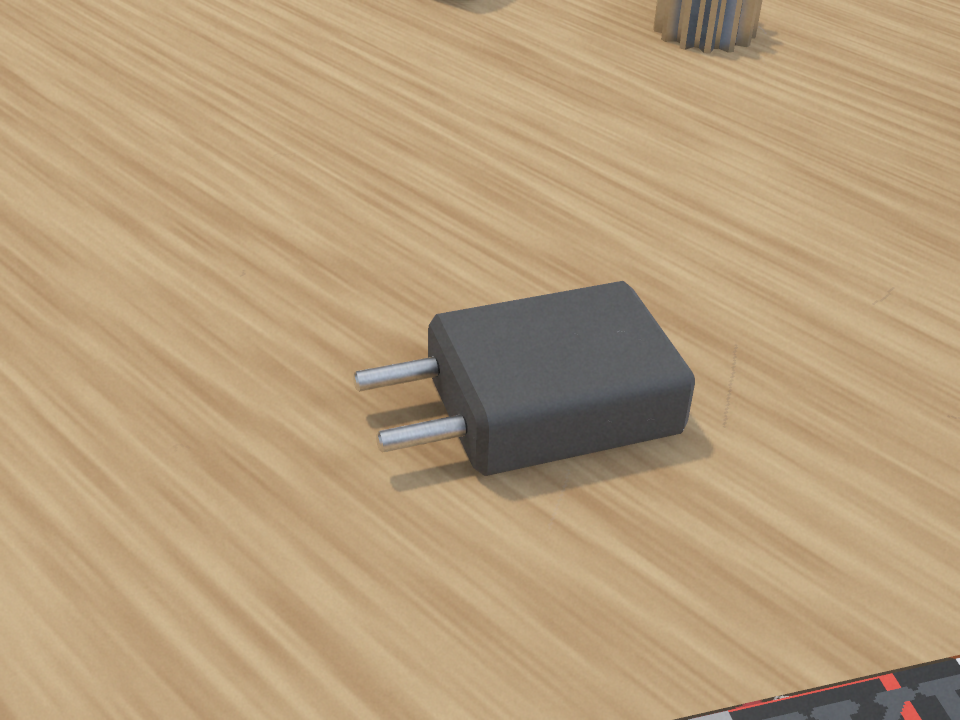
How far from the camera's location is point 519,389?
239 mm

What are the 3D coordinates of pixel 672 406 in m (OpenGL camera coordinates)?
(0.039, -0.009, -0.247)

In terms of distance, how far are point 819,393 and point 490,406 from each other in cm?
8.0

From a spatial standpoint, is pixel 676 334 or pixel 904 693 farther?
pixel 676 334

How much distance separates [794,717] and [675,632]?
114 millimetres

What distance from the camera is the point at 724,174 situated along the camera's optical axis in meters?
0.339

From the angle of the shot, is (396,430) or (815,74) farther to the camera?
(815,74)

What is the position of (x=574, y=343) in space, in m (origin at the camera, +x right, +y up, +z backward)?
(0.020, 0.003, -0.251)

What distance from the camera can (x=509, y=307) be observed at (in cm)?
26.0

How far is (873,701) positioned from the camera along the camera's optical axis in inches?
4.15

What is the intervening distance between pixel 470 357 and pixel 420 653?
6.3cm

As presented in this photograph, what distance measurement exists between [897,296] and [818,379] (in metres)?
0.041

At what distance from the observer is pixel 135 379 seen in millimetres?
265

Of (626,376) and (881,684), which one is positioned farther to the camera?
(626,376)

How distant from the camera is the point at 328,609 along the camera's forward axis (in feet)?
0.716

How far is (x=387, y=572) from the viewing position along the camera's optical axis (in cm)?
22.5

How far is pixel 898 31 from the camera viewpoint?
0.415 meters

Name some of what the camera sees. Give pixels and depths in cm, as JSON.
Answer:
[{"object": "plug", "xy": [545, 379], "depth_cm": 24.2}]
